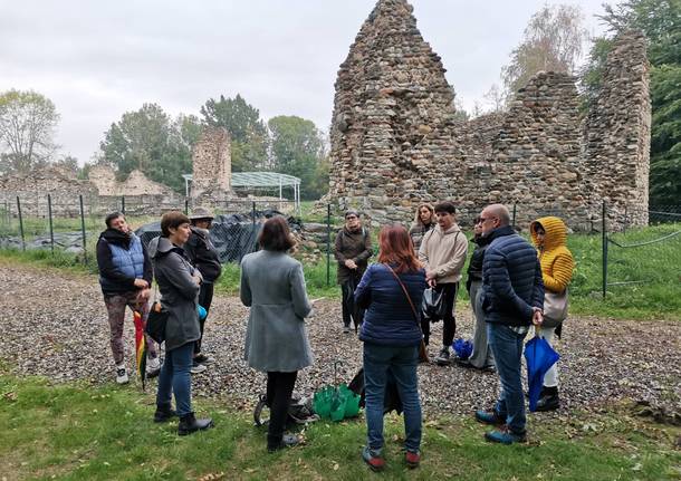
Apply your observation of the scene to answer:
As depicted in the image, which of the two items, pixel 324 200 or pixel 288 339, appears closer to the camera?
pixel 288 339

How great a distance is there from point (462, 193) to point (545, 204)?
242 centimetres

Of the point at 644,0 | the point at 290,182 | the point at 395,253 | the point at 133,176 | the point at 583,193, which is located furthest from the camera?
the point at 133,176

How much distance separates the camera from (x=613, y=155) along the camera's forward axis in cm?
1524

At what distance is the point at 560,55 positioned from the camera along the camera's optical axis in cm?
3128

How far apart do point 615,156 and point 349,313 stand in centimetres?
1233

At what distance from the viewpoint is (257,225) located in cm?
1250

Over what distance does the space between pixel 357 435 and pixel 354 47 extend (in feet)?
37.9

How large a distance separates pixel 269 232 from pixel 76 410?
3.01 metres

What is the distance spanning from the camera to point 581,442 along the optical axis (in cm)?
396

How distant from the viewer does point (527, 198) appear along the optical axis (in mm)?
13047

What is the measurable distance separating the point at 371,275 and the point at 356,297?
0.22 meters

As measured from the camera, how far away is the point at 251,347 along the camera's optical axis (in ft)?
12.0

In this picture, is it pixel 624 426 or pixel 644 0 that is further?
pixel 644 0

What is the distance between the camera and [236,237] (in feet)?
42.1

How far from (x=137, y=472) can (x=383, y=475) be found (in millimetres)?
1849

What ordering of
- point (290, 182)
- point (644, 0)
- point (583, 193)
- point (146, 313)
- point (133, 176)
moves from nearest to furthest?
point (146, 313)
point (583, 193)
point (644, 0)
point (290, 182)
point (133, 176)

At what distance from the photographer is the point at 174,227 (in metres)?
4.11

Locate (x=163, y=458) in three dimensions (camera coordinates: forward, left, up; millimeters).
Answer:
(3766, 1410, -1735)

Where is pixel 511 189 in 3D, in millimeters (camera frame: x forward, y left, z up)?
(13031, -4726, 1416)

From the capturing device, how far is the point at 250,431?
4.11 metres

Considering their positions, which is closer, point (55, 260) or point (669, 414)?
point (669, 414)

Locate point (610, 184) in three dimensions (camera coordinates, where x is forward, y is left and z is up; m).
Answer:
(15.06, -8.59, 1.78)
